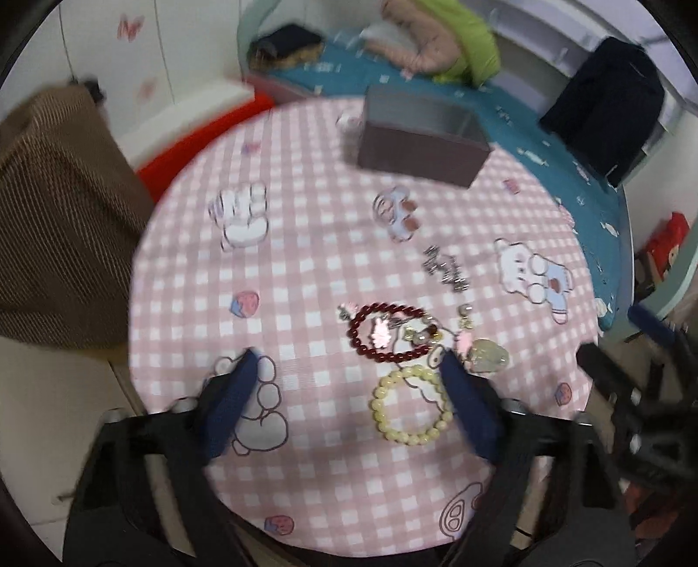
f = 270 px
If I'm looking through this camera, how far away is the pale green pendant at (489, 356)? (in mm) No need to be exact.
210 millimeters.
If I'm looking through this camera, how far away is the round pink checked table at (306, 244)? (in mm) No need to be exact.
237 millimeters.
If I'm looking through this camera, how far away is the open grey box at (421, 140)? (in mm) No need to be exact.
235 millimeters.
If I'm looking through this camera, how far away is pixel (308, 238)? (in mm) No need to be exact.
240 millimeters.
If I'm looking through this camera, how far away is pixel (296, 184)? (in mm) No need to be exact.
265 millimeters.
